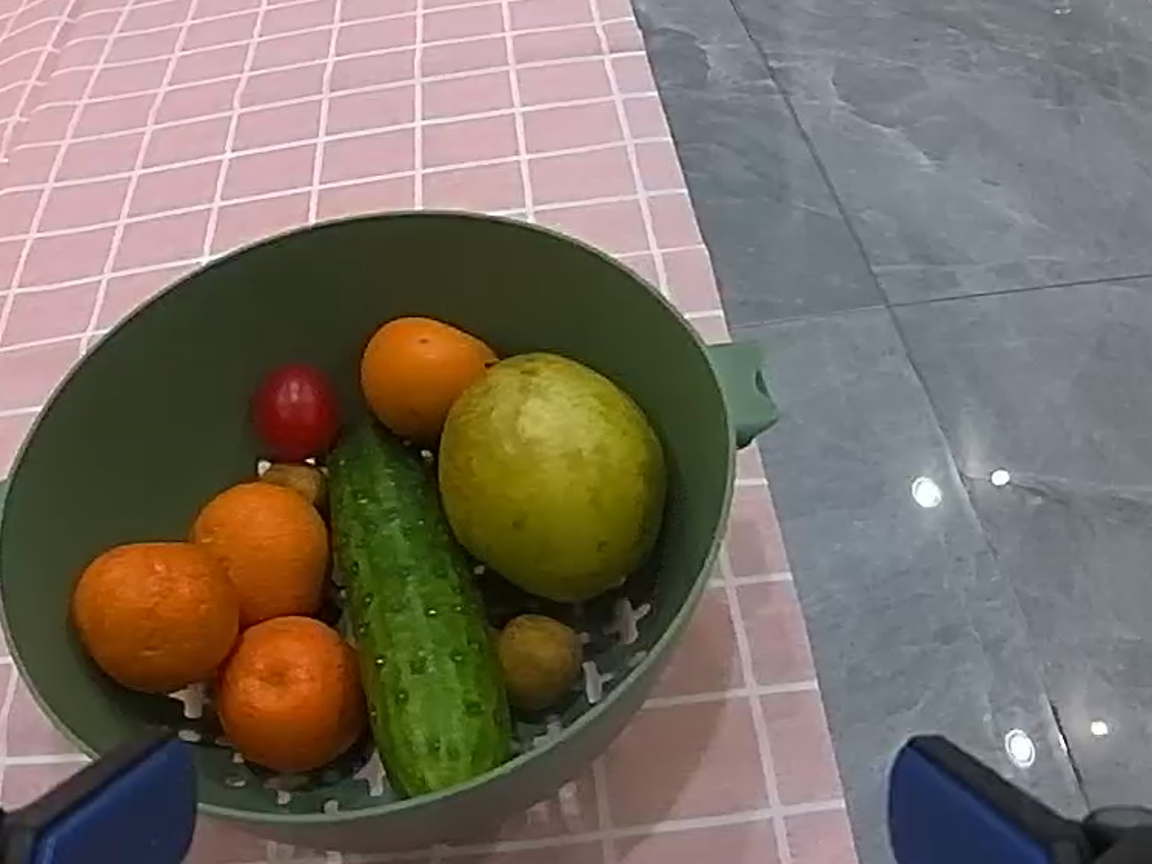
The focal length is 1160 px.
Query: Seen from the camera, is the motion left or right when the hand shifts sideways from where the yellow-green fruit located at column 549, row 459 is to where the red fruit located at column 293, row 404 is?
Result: Left
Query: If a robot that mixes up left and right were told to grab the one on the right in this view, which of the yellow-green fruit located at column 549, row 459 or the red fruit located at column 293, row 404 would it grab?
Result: The red fruit
